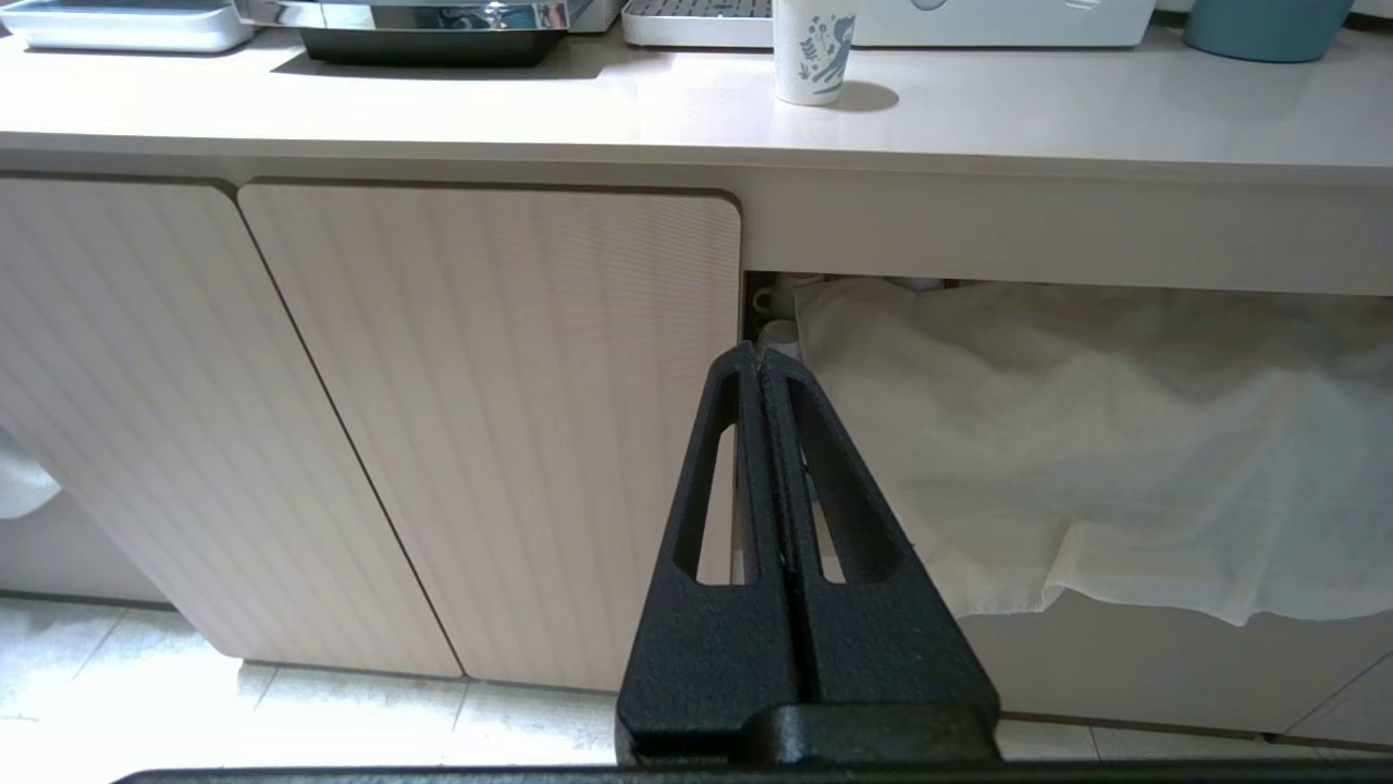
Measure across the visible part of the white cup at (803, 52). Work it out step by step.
Physical size ≈ 5.7 cm
Edge pixels: (775, 52), (850, 52)
Size in pixels = 850 - 775 = 75 px
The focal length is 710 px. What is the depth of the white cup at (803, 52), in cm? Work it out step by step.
Depth = focal length × physical size / size in pixels = 710 × 5.7 / 75 = 54.0 cm
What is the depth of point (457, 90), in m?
0.60
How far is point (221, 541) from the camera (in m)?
0.92
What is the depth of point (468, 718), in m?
1.10
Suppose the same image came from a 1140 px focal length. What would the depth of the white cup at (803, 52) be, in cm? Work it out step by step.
Depth = focal length × physical size / size in pixels = 1140 × 5.7 / 75 = 86.6 cm
